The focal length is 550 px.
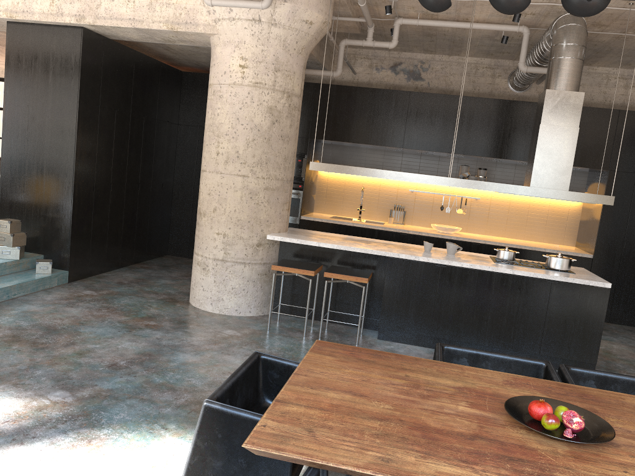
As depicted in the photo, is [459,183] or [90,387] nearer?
[90,387]

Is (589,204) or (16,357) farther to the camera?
(589,204)

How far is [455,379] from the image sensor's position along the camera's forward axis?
278 centimetres

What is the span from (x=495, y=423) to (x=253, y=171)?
4.18m

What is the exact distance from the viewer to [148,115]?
26.2 feet

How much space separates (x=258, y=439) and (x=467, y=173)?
25.0ft

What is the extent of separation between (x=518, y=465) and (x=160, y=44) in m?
7.19

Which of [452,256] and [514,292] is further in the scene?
[452,256]

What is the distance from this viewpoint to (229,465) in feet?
7.38

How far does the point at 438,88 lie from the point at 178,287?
5.29 metres

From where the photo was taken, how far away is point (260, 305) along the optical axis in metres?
6.24

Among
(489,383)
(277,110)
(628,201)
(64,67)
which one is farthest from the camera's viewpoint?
(628,201)

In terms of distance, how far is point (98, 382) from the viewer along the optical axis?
4.03 m

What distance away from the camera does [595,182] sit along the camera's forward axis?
27.3 ft

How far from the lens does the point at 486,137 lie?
8047 mm

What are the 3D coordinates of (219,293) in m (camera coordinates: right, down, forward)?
(-1.08, 0.62, 6.11)

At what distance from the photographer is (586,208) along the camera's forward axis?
8.56 metres

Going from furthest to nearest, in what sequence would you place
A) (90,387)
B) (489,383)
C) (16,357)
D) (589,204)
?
1. (589,204)
2. (16,357)
3. (90,387)
4. (489,383)

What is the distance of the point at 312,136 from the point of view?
8551 mm

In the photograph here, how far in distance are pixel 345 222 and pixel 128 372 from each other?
4.93 metres

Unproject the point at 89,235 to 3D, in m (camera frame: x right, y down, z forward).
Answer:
(-2.89, -0.03, 6.98)

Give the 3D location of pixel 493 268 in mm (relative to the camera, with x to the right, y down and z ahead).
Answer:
(1773, 303, 5548)

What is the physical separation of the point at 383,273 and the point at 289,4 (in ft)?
9.82
